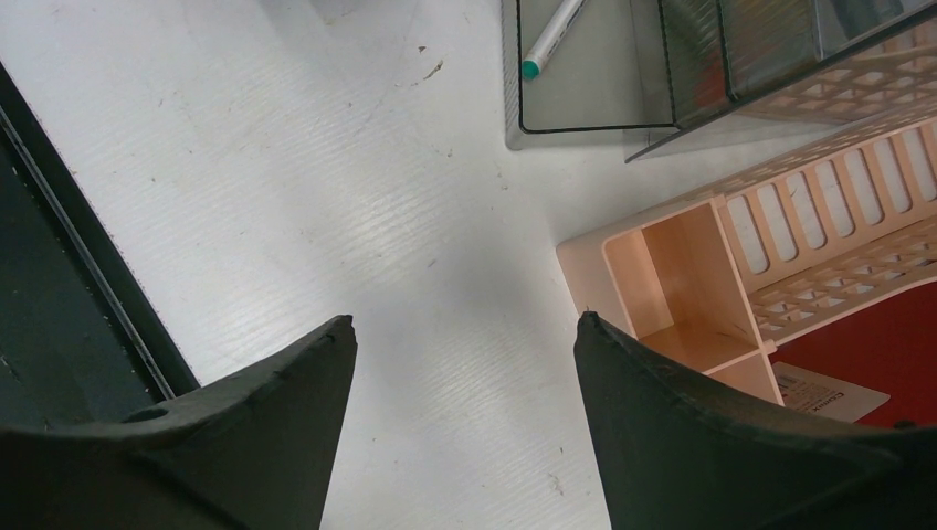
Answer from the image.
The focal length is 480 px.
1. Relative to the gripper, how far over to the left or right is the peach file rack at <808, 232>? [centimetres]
Probably 24.4 cm to the right.
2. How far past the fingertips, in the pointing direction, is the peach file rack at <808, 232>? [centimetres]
Roughly 15.5 cm.
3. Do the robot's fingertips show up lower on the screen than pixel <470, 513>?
No.
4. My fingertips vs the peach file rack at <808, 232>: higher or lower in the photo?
The fingertips are lower in the photo.
